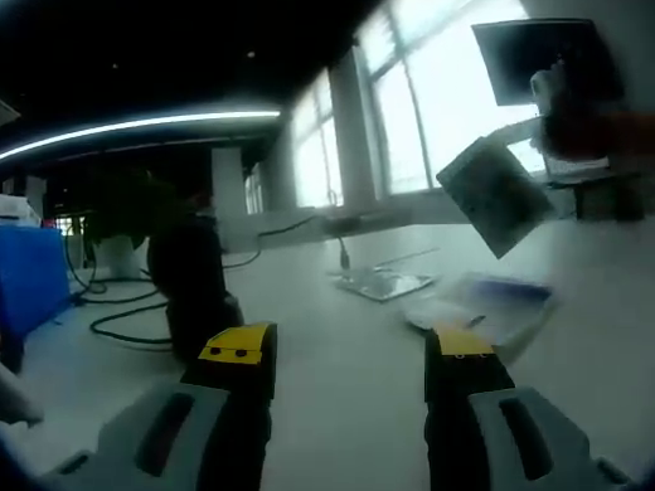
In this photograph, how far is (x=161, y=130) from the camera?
3015mm

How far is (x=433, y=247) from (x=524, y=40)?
91.8 centimetres

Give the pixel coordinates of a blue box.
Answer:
[10,275]

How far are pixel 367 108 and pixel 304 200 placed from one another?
6.250ft

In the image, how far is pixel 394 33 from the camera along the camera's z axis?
1.625 meters

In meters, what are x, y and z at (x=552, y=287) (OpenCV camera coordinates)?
(0.274, 0.060, 0.240)

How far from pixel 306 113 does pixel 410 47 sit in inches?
79.18

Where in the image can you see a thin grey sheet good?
(495, 193)

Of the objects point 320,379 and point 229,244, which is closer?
point 320,379

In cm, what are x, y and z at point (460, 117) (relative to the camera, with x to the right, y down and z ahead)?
(83.8, -79.9, 140.1)

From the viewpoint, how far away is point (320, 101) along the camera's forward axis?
9.588 ft

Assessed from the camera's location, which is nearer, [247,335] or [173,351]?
[247,335]

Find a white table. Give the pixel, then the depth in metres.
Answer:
(335, 338), 0.276 metres

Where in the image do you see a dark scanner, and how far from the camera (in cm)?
(194, 281), 21.1 cm

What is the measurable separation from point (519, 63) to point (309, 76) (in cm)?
284.7

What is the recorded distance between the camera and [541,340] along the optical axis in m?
0.156

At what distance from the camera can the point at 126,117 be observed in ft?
8.033

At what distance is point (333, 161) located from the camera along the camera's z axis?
2.989 meters

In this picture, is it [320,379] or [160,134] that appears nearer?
[320,379]

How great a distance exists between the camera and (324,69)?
2.708m

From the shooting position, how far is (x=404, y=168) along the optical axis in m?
1.998
